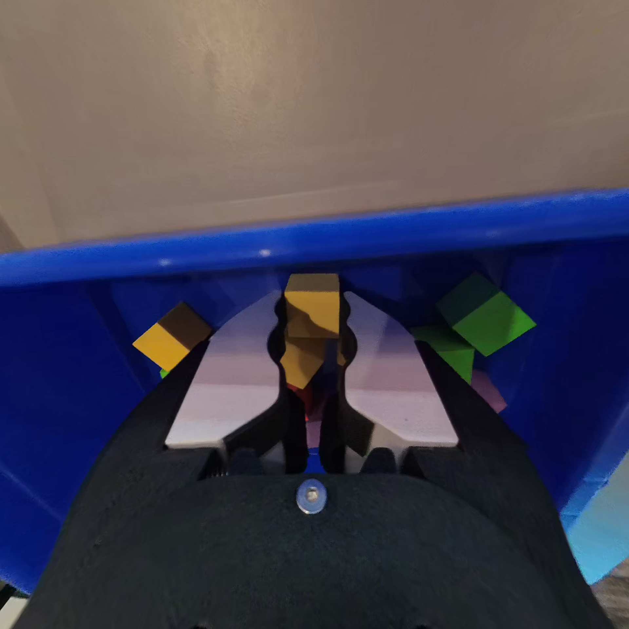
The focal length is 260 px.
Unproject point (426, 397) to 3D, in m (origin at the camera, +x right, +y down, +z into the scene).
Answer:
(0.031, 0.023, 0.073)

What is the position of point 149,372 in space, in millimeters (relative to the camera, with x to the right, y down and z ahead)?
(-123, 43, 196)

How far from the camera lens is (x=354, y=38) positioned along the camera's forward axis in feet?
0.320

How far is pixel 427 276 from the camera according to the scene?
13.7cm

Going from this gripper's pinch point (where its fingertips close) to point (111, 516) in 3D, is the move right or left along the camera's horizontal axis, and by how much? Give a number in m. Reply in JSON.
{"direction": "left", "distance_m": 0.038}

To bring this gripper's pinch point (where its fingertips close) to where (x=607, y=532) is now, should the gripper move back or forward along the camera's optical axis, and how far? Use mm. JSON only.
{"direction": "forward", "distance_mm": 88}

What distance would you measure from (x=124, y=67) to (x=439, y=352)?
0.185 metres

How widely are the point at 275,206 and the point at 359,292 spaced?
2.45 inches

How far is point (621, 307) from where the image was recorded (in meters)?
0.100

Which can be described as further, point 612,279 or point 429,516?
point 612,279

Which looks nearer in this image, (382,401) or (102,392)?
(382,401)

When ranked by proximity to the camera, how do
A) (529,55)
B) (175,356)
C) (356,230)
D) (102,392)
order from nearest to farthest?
(356,230)
(529,55)
(175,356)
(102,392)

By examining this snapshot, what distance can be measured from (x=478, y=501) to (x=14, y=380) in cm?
19.8

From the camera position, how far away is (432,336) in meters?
0.140

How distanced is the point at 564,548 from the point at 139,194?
188 mm

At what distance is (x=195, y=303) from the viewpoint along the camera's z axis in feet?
0.525

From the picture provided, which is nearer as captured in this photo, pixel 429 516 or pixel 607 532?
pixel 429 516

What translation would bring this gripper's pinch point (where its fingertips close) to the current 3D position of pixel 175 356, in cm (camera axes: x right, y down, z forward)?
(-7.7, 3.3, 0.4)

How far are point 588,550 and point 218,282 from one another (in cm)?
40.8

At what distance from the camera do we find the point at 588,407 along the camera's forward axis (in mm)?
117

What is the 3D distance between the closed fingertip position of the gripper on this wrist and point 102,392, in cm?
15.4

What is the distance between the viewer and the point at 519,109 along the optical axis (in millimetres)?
102

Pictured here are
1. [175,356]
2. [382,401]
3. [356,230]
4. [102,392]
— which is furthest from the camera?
[102,392]

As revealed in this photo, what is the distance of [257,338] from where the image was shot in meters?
0.095

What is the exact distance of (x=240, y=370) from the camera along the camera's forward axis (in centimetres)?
8.2

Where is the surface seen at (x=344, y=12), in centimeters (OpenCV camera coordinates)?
(1.1, -10.8, 9.4)
